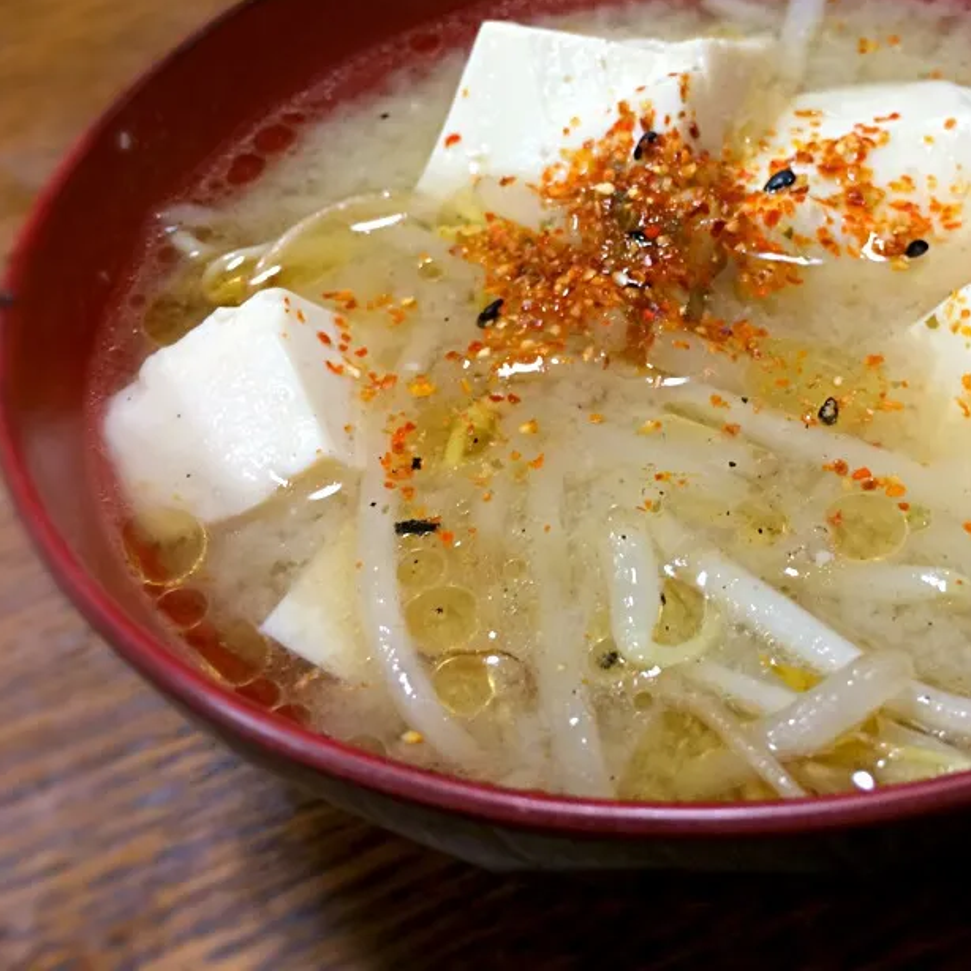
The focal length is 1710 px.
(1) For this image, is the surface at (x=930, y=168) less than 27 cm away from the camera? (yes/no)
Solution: yes
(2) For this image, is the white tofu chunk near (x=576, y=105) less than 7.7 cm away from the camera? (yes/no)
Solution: no
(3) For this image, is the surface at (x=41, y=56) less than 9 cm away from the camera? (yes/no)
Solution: no
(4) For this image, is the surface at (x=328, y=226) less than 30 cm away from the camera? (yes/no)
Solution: yes
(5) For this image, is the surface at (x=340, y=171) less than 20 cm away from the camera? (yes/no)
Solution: yes
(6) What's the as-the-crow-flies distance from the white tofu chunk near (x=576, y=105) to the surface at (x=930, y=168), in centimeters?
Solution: I get 2.8 cm.
